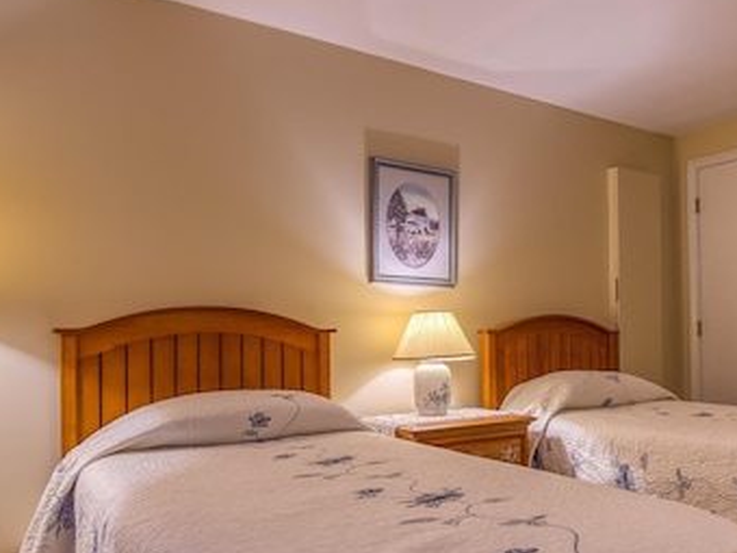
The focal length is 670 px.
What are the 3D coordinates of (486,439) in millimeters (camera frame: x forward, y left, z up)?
(2565, -470, -642)

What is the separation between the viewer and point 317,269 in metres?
2.84

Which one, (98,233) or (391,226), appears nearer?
(98,233)

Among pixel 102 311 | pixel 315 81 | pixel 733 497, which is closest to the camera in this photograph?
pixel 733 497

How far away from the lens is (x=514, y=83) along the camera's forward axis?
10.9 ft

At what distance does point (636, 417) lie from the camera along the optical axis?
8.77ft

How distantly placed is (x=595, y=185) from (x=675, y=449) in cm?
187

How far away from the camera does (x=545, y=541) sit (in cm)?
105

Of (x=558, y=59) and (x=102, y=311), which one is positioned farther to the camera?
(x=558, y=59)

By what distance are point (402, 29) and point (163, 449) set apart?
182 centimetres

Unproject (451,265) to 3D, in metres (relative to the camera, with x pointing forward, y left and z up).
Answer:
(3.17, -0.41, 0.05)

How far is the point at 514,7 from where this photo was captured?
99.7 inches

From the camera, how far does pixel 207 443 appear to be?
202 centimetres

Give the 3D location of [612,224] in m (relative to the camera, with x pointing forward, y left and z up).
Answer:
(3.73, -1.40, 0.29)

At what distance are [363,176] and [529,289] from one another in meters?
1.09

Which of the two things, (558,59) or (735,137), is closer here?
(558,59)

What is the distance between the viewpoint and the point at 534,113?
3509 millimetres

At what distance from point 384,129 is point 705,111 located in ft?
6.18

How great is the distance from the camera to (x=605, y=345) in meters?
3.60

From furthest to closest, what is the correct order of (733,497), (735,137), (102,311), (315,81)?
(735,137) > (315,81) > (102,311) > (733,497)

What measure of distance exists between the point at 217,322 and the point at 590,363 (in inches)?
80.0

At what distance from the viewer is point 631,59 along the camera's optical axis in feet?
9.69

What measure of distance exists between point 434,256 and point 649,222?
5.09 ft
